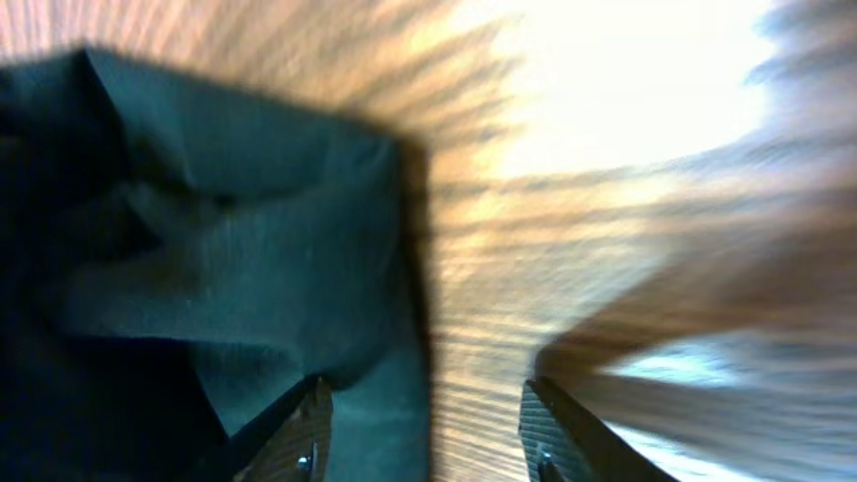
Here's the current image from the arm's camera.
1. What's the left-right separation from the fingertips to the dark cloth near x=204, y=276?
left: 5.7 centimetres
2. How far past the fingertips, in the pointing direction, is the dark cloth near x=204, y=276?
approximately 2.6 centimetres
